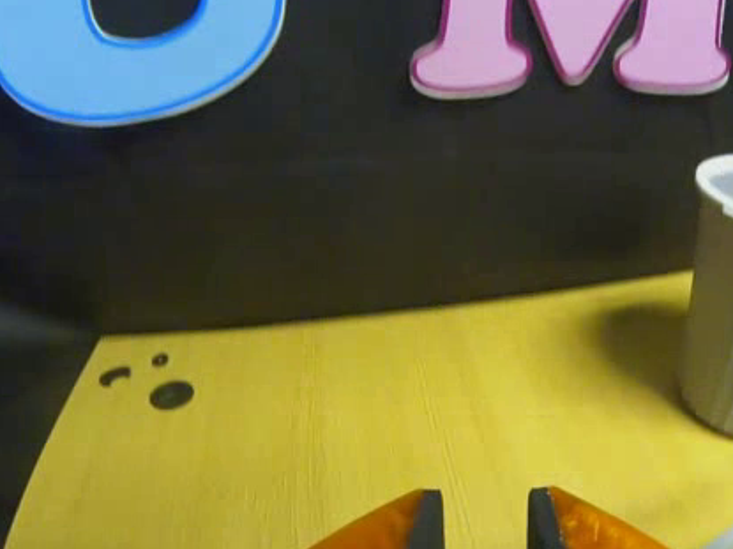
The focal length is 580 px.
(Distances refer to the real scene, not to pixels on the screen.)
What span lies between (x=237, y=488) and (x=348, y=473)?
0.321 feet

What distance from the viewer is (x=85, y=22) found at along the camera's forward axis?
373mm

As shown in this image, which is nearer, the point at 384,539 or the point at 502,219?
the point at 384,539

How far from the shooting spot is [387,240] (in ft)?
1.837

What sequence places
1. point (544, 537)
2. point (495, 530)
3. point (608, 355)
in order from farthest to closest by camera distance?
point (608, 355)
point (495, 530)
point (544, 537)

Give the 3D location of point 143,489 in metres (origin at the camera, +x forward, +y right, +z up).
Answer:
(0.447, -0.206, -0.217)

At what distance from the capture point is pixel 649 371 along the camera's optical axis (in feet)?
1.725

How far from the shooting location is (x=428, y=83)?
451 millimetres

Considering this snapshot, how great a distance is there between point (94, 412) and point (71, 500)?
11.9cm

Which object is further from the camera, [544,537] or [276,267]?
[276,267]

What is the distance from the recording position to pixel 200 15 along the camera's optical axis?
38.6 cm

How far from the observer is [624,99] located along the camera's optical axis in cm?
47.5

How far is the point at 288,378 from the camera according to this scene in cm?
56.4

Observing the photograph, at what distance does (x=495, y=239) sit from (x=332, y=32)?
288mm

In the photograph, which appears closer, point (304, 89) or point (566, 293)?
point (304, 89)

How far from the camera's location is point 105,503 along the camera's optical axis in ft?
1.420

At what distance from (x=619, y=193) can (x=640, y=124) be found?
9.0 cm

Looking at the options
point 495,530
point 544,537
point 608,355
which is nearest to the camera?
point 544,537

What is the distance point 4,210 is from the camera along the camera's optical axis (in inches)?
18.94

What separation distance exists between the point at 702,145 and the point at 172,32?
1.767ft

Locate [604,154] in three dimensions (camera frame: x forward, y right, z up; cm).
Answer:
(51.3, 23.5, 13.6)

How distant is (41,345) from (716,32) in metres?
0.824

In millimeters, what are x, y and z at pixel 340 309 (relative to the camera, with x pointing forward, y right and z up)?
(607, -29, -43)
